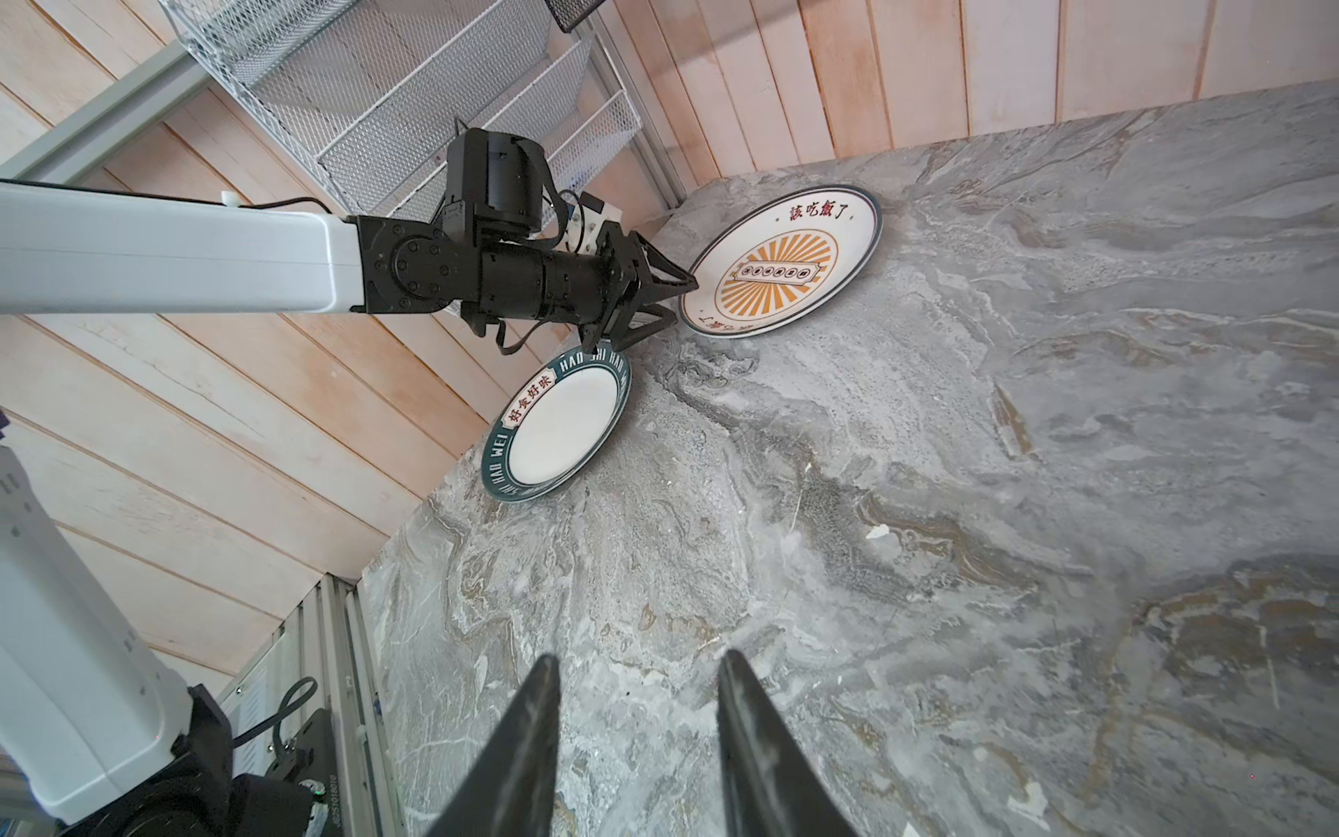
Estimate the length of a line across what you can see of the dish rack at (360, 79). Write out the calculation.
Real span ≈ 40.1 cm
Opposite edges: (247, 110), (635, 110)
Span in the image = 635 − 247 = 388 px
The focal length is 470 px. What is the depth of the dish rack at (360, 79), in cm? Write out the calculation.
Depth = focal length × real span ÷ span in the image = 470 × 40.1 ÷ 388 = 48.6 cm
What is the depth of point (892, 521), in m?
0.266
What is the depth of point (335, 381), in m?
0.575
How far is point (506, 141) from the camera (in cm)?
34.8
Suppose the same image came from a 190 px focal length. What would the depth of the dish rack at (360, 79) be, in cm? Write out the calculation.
Depth = focal length × real span ÷ span in the image = 190 × 40.1 ÷ 388 = 19.6 cm
